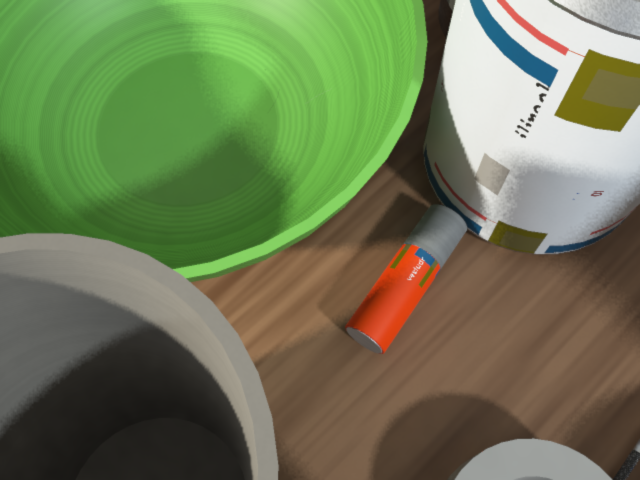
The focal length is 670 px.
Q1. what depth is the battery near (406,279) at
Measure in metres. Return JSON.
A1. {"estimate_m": 0.205}

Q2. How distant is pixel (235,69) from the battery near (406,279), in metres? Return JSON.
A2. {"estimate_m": 0.105}

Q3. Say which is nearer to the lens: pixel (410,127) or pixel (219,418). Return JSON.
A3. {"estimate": "pixel (219,418)"}

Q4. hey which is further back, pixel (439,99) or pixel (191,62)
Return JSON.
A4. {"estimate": "pixel (191,62)"}

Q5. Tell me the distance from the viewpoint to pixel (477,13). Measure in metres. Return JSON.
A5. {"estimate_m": 0.155}

